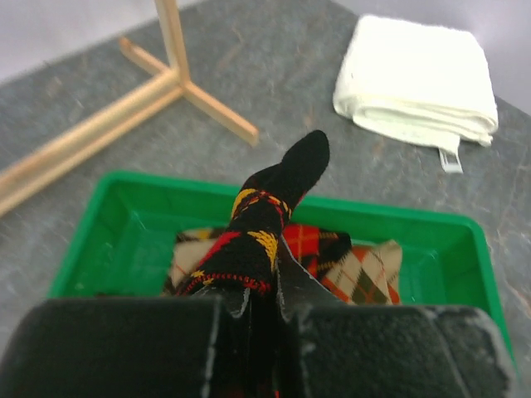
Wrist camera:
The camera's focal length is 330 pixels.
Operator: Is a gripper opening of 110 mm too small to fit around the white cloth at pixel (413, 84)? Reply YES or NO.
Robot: YES.
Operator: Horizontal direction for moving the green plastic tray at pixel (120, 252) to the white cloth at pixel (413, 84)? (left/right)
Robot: right
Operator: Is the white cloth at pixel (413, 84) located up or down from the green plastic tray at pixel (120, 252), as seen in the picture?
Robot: up
